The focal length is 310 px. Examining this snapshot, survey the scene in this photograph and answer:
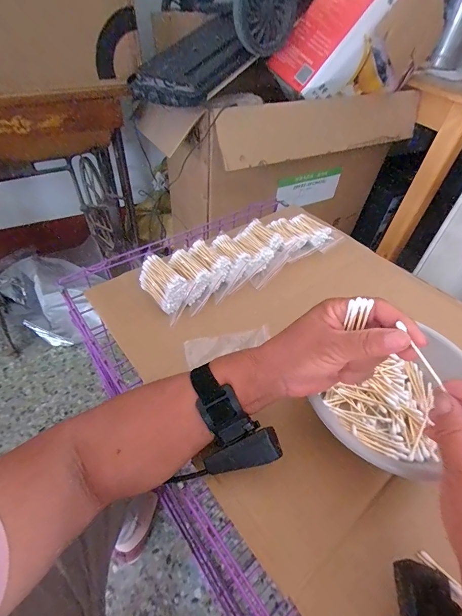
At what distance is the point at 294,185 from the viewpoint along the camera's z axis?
1034 millimetres

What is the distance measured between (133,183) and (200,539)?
1.096 m

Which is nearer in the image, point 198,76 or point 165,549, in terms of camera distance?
point 198,76

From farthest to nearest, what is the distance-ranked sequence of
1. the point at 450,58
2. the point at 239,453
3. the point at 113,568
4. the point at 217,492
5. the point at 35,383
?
the point at 450,58
the point at 35,383
the point at 113,568
the point at 217,492
the point at 239,453

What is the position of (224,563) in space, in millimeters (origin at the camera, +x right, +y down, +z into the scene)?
(-15, 592, 725)

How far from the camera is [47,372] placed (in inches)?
39.19

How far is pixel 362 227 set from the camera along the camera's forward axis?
1386mm

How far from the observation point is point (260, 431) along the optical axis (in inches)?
11.60

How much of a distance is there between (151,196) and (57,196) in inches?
13.59

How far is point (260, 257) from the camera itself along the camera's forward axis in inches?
20.57

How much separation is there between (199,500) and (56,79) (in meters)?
0.985

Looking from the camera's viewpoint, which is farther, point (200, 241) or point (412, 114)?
point (412, 114)

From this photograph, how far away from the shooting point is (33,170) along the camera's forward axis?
878mm

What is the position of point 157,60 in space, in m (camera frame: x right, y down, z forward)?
(-0.161, -0.540, 0.681)

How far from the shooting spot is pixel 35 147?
78.4cm

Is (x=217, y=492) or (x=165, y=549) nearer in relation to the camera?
(x=217, y=492)

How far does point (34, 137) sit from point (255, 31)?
558mm

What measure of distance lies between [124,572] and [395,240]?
4.535ft

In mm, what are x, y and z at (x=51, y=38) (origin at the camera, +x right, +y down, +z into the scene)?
(-286, -429, 498)

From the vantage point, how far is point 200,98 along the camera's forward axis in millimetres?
679

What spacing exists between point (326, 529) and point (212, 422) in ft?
0.540

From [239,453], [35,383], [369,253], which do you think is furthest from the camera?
[35,383]

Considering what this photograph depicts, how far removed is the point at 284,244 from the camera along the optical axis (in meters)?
0.560
